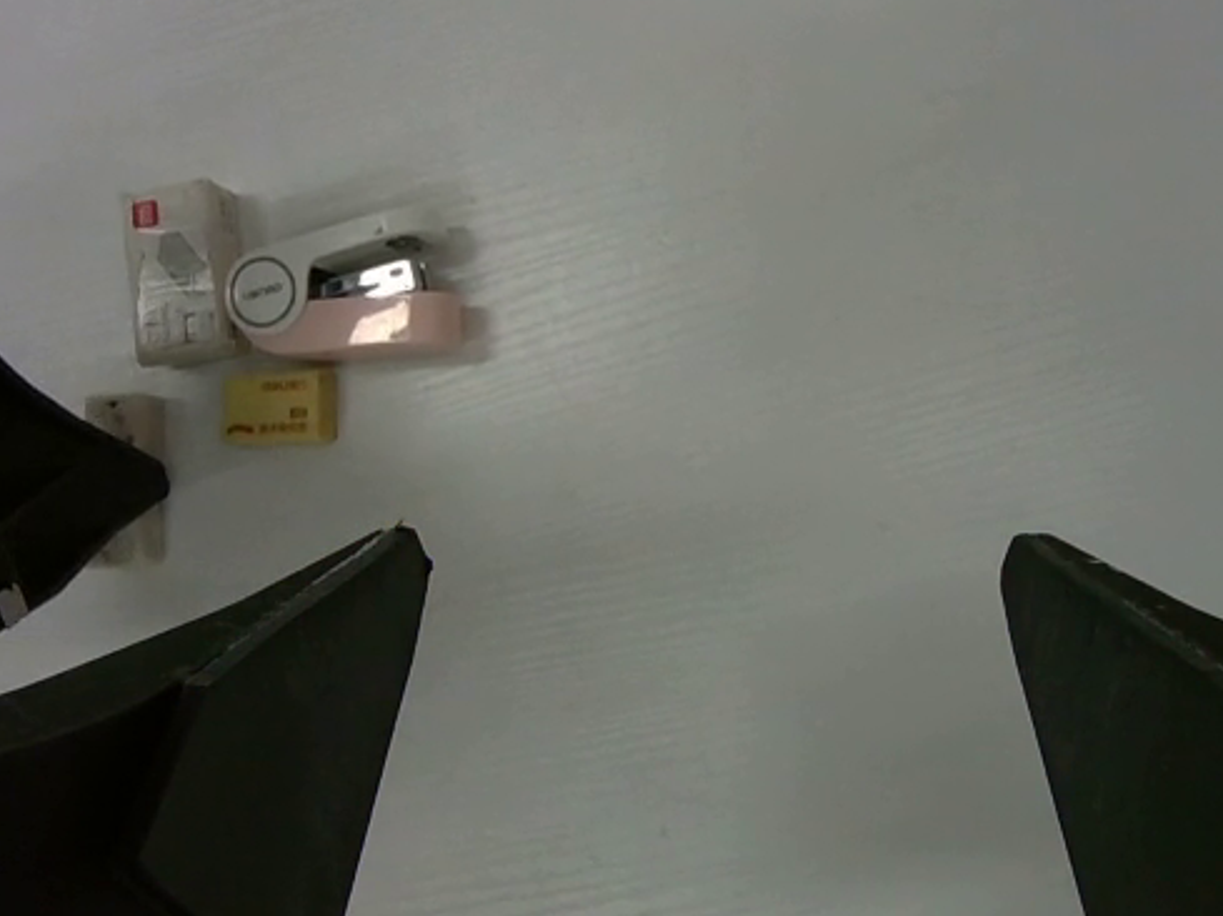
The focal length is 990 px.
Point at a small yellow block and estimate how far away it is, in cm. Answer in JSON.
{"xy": [291, 406], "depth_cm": 29.7}
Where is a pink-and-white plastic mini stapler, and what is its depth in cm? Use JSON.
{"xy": [341, 294], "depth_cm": 28.7}
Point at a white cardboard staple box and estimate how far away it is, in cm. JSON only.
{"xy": [183, 244], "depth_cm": 30.2}
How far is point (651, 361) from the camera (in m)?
0.294
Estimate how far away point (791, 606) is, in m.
0.283
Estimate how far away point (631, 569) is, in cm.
29.0
